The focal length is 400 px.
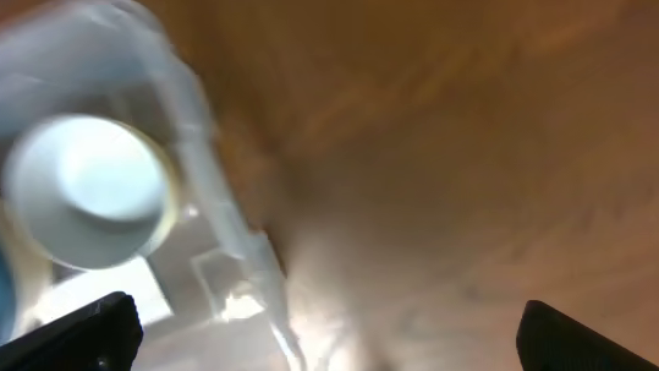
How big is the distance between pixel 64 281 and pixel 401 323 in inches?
13.05

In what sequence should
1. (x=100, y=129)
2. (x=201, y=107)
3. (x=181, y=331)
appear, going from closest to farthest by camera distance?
(x=100, y=129) < (x=201, y=107) < (x=181, y=331)

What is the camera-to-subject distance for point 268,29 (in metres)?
0.347

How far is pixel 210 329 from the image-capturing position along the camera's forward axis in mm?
392

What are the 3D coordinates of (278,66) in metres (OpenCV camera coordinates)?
(-0.046, -0.106, 0.353)

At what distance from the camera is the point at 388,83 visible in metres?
0.357

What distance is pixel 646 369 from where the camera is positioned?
2.49 inches

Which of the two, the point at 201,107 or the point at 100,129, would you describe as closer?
the point at 100,129

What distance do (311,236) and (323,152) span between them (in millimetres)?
81

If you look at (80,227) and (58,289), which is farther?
(58,289)

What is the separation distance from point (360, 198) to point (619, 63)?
264 mm

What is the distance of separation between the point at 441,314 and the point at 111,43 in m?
0.374

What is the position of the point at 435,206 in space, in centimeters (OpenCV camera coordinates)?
(10.1, 2.0, 37.7)

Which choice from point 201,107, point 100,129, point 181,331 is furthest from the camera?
point 181,331

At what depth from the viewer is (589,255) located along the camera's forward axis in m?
0.390

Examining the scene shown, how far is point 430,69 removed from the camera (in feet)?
1.168

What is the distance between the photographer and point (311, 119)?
361 mm

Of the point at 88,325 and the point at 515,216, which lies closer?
the point at 88,325

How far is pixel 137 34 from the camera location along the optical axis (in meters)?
0.228

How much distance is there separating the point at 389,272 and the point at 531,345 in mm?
302

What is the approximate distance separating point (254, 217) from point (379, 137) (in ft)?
0.454

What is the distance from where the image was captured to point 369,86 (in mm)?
357

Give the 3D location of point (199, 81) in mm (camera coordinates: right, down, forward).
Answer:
(-116, -93, 353)
